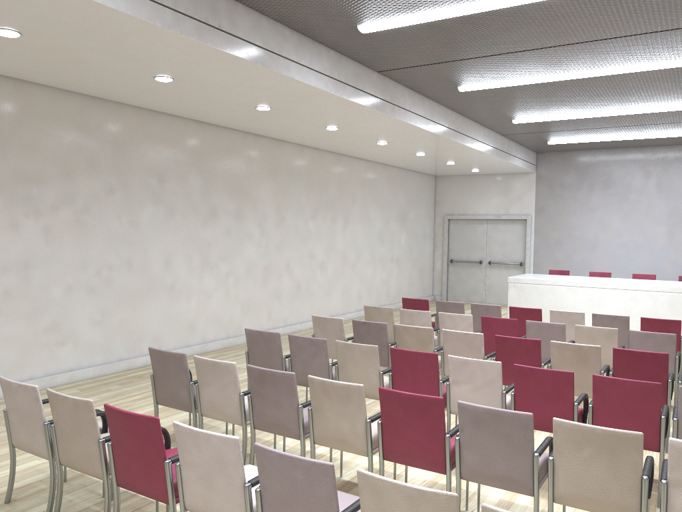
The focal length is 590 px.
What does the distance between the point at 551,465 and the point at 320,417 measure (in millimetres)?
1545

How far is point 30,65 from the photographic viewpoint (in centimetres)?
594

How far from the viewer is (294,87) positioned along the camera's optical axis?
663 centimetres

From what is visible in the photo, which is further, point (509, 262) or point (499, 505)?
point (509, 262)

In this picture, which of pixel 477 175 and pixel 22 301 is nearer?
pixel 22 301

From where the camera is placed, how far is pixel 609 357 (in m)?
6.55

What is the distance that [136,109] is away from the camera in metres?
7.88

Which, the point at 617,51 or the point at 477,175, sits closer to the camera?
the point at 617,51

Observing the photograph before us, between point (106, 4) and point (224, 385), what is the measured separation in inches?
116

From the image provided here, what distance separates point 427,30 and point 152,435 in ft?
15.9

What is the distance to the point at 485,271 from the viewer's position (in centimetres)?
1599

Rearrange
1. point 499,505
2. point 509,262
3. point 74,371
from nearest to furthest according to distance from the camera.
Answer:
point 499,505 → point 74,371 → point 509,262

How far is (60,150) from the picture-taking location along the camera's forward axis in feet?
22.9

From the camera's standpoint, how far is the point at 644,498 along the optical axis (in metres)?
3.07

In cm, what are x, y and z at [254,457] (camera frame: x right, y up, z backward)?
(-72, -167, -493)

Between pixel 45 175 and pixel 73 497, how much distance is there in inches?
161

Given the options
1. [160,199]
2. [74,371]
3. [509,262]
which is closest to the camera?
[74,371]

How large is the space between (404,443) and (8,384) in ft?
8.50

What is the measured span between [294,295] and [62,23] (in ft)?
23.1

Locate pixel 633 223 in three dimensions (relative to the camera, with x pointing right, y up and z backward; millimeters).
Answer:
(6927, 779, -14009)

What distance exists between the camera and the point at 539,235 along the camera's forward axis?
15153 millimetres

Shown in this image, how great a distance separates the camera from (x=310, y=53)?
6487mm

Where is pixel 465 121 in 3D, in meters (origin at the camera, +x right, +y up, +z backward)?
(2.26, 2.44, -10.69)
